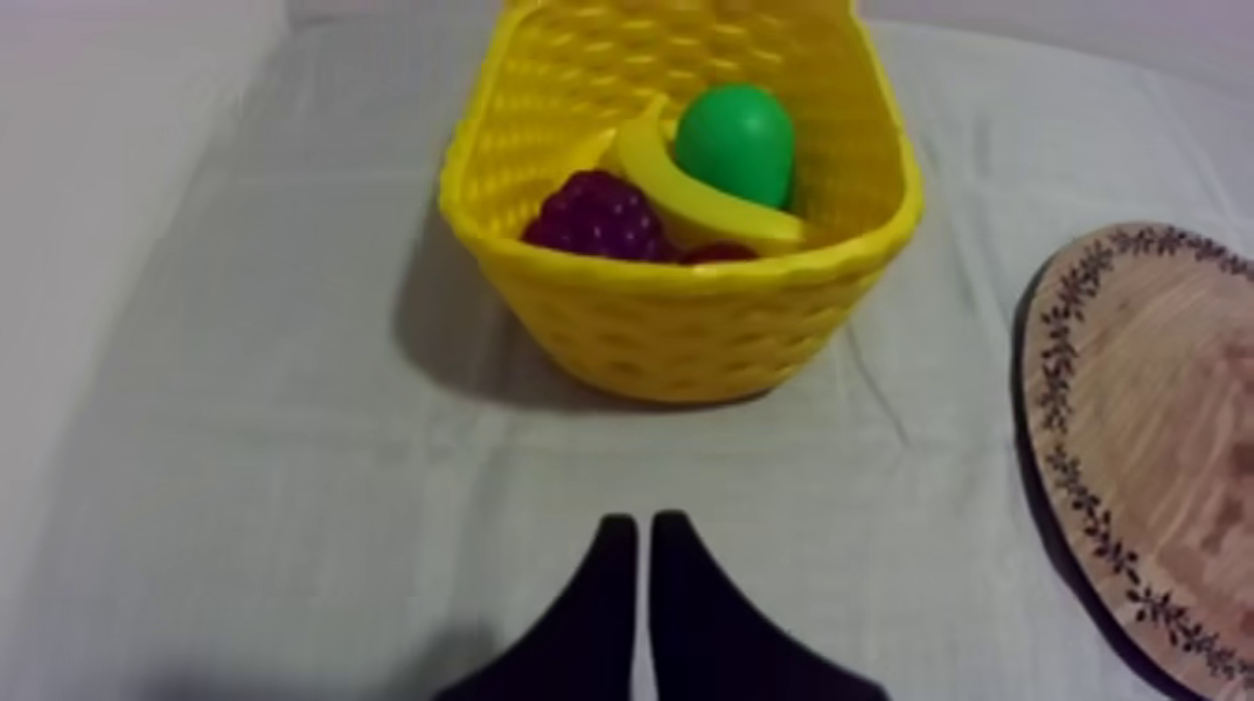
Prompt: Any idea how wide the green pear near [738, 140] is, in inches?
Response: 2.6 inches or so.

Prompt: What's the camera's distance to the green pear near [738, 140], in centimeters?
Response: Looks like 36.7 centimeters.

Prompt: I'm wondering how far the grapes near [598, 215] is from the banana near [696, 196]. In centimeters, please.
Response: It comes to 6.5 centimeters.

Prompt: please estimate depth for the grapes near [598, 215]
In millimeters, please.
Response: Its depth is about 322 millimeters.

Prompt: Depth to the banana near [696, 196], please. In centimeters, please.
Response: Somewhere near 36.1 centimeters.

